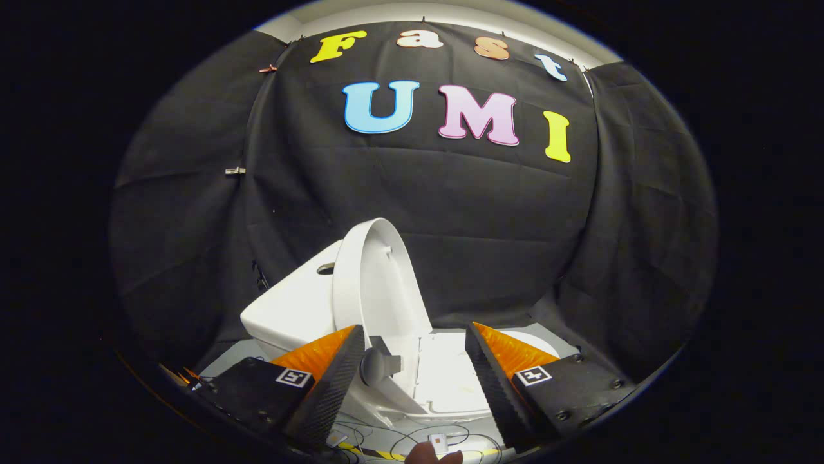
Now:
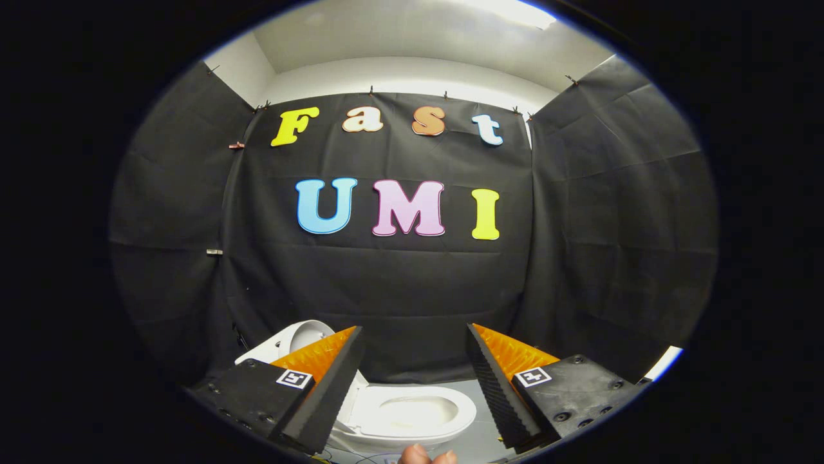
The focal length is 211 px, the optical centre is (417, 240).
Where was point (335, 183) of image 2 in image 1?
[392, 85]
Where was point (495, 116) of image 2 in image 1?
[555, 59]
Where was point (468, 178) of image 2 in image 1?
[538, 100]
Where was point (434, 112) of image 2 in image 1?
[497, 42]
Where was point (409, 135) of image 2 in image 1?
[472, 54]
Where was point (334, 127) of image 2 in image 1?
[387, 43]
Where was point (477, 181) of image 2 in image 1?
[548, 105]
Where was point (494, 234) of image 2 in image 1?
[566, 157]
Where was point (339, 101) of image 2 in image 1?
[389, 26]
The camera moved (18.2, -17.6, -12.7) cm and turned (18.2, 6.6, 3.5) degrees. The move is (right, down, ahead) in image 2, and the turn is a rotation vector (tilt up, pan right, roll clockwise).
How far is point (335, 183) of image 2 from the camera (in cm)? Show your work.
Same point in image 1: (392, 85)
Lens distortion: too large to triangulate
Estimated depth: about 96.0 cm
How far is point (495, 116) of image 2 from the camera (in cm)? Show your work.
Same point in image 1: (555, 59)
Lens distortion: too large to triangulate
Estimated depth: about 111.9 cm
